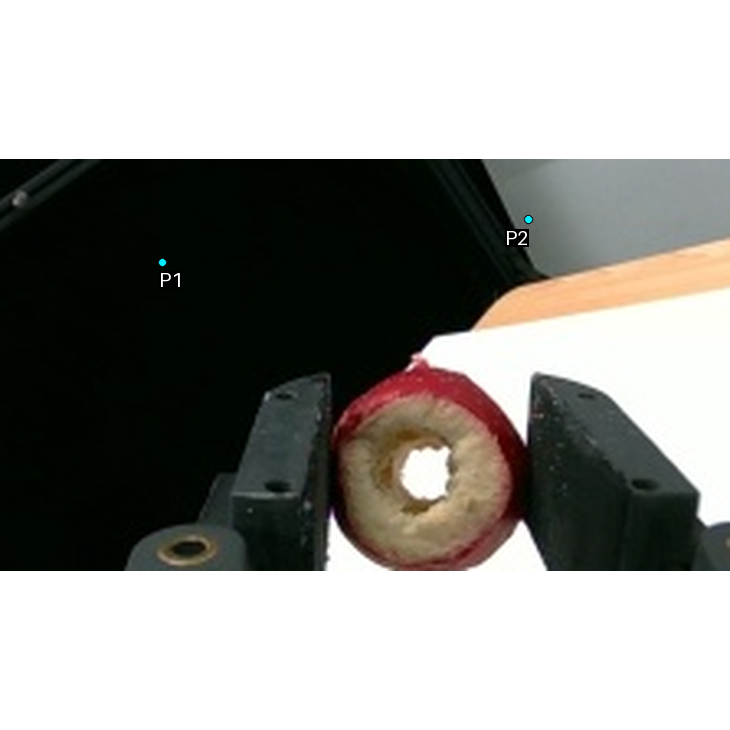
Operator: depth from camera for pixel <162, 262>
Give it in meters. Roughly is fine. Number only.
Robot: 1.3
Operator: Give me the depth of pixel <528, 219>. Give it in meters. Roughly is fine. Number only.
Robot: 1.9
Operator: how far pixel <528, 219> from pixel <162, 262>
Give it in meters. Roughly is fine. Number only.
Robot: 1.0
